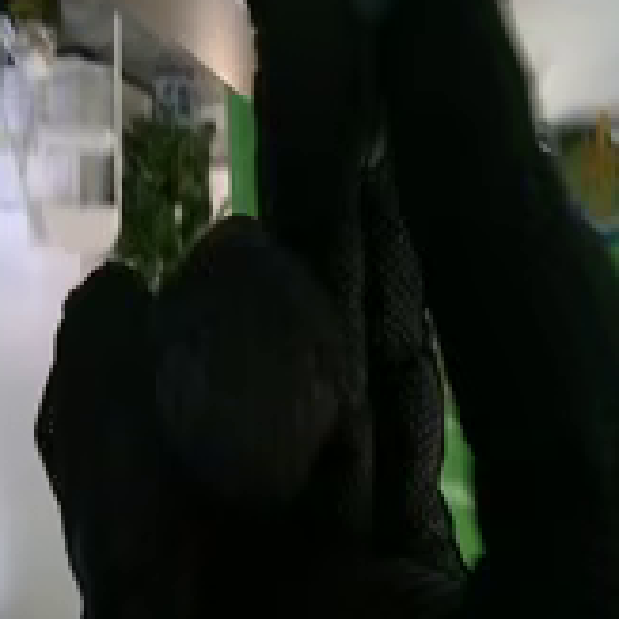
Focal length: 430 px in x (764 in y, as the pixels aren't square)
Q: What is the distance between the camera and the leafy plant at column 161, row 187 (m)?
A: ~2.7 m.
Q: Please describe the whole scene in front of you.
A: Large black shapes, partly covered in a mesh-like material, block much of the view. Behind them on the left are green leaves, a pale floor and some whitish objects, with strips of bright green showing too. The picture is blurry and the dark parts show little detail.
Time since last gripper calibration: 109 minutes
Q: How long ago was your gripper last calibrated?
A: 109 minutes ago
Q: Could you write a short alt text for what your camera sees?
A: Dark, blurry shapes fill most of the view, with green foliage and a bright room behind them.
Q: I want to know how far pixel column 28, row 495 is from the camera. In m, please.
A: ~2.7 m.
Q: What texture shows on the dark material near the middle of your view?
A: A fine mesh-like texture
